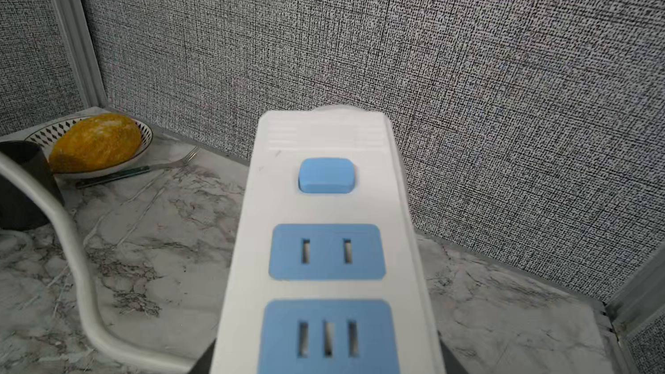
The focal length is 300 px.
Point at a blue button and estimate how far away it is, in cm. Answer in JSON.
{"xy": [327, 175], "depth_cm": 10.0}
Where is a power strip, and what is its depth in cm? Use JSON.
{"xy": [327, 275], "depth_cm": 7.9}
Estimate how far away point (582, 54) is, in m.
0.353
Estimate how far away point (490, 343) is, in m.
0.413
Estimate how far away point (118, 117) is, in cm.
58.3
